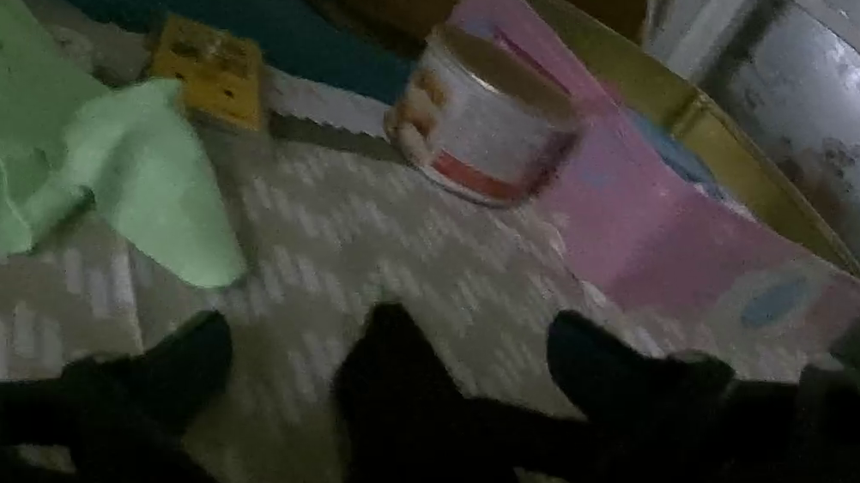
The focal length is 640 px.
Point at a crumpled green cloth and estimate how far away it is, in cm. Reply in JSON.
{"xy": [23, 134], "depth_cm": 15.3}
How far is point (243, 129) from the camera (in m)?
0.224
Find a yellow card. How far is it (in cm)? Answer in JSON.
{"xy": [212, 82], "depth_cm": 23.4}
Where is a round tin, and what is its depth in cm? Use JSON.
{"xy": [487, 125], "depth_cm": 27.3}
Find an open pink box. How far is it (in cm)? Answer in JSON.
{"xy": [667, 202], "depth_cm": 26.1}
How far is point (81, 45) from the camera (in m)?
0.214
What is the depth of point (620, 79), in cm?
58.0
